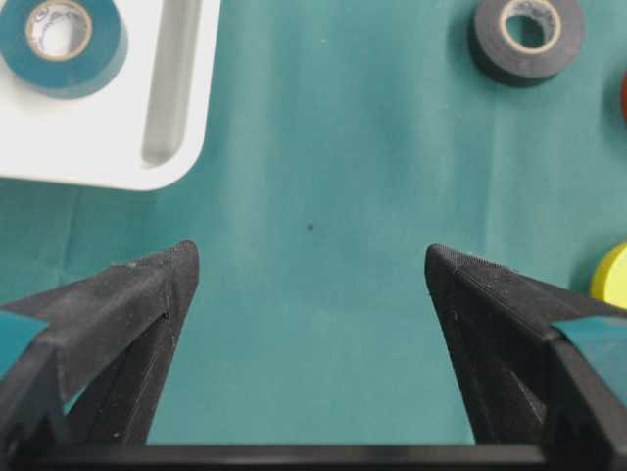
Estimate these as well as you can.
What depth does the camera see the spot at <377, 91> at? 38.4 centimetres or so.
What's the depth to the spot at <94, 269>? Roughly 36.3 centimetres.
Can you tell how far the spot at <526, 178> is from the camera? 37.9 centimetres from the camera.
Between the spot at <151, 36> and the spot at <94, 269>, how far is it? Roughly 14.5 centimetres in a straight line.
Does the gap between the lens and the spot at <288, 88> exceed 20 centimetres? yes
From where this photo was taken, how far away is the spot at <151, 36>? I'd estimate 38.2 centimetres.
